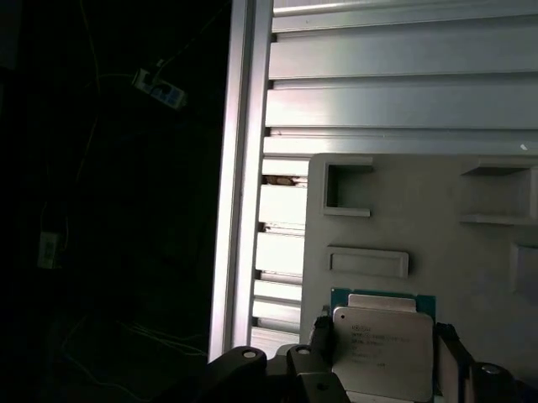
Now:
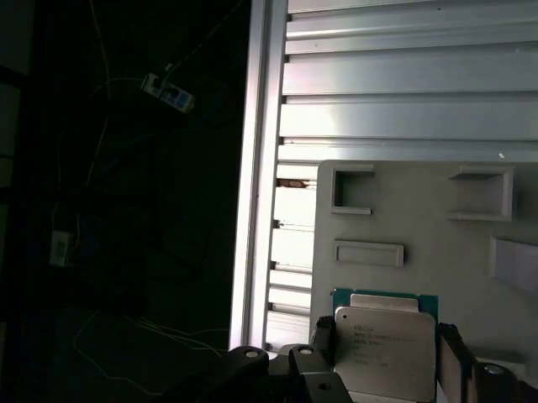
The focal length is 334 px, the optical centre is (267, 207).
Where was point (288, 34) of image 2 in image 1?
[275, 10]
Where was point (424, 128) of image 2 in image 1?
[433, 116]
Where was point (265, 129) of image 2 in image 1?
[249, 119]
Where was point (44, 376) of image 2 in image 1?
[32, 382]
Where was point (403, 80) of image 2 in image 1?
[408, 60]
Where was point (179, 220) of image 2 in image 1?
[171, 221]
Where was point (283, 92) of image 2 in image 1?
[270, 76]
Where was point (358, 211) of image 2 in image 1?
[355, 212]
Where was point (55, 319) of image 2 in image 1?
[44, 323]
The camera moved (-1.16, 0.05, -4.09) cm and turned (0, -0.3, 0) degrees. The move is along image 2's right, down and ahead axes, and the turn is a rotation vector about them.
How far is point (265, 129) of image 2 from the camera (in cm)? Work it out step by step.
Same point in image 1: (249, 119)
Lens distortion: small
Without the rotation = (249, 119) rotated by (0, 0.3, 0) degrees = (251, 119)
Disparity in x = 251 − 265 = -14 px
Pixels from centre = 251 − 267 = -16 px
Depth = (focal length × move right − pixels from centre × move ahead) / disparity = (334 × (-1.16) − (-16) × (-4.09)) / (-14) = (-387.44 − 65.44) / (-14) = -452.88 / (-14) = 32.3 cm
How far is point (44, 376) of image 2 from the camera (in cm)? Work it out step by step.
Same point in image 1: (32, 382)
Lens distortion: small
Without the rotation = (32, 382) rotated by (0, 0.3, 0) degrees = (35, 381)
Disparity in x = 35 − 44 = -9 px, too small to triangulate
Depth by eye ≈ 145.0 cm
